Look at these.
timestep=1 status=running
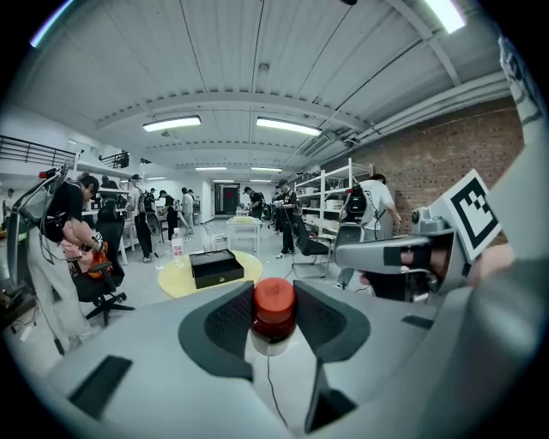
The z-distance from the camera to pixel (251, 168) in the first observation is 4.84 metres.
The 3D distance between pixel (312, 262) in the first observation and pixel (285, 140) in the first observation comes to 3.17 metres.
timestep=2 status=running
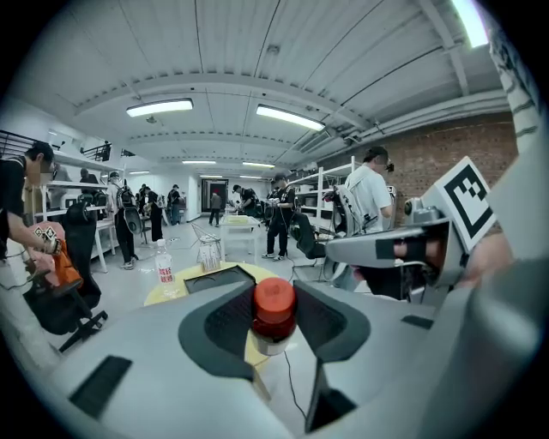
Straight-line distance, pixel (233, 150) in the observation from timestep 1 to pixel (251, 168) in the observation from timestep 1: 1.13 metres.
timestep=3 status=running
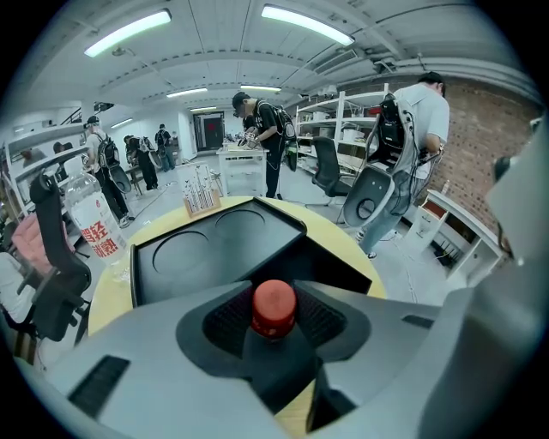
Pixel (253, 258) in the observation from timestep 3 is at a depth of 0.16 metres.
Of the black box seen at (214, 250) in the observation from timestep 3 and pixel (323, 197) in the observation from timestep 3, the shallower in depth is the black box seen at (214, 250) in the observation from timestep 3.
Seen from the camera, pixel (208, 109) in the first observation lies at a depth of 1.81 metres.
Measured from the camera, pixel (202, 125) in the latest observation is 4.20 metres away.
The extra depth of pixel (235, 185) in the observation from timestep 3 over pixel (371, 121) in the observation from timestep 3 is 1.02 metres.
